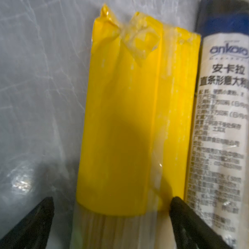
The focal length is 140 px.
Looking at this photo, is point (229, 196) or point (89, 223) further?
point (229, 196)

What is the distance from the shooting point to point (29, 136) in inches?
3.74

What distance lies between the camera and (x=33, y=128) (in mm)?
96

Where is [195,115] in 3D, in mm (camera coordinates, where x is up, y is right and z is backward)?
(7, 57, -117)

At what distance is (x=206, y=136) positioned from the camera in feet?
0.366

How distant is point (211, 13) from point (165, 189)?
0.147 m

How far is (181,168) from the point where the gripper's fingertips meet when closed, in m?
0.054

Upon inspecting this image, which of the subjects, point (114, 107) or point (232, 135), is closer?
point (114, 107)

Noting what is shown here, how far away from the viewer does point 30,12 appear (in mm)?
98

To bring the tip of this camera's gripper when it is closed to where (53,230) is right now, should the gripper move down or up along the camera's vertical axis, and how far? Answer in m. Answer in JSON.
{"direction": "down", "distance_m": 0.021}

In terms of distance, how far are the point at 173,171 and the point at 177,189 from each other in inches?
0.50

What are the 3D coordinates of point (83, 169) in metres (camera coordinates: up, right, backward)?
(-0.028, -0.028, -0.091)

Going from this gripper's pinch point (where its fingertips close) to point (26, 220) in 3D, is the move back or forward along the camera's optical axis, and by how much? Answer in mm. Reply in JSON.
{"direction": "back", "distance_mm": 27}

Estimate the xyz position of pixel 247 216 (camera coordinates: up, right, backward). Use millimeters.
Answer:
(-60, 85, -103)

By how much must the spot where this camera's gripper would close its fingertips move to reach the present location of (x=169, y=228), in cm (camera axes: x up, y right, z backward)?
(-1.3, 3.8, -0.1)

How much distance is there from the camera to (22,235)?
0.057 meters

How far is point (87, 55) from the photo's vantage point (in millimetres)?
110

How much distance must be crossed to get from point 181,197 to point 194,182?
1.5 cm

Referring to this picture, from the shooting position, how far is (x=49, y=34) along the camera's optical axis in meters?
0.102

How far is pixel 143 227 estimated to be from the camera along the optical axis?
87 mm

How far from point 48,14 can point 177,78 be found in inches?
4.21

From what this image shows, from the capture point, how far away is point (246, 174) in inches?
4.17

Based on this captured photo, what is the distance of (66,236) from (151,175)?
0.257 feet

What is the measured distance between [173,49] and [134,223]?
11.2 centimetres
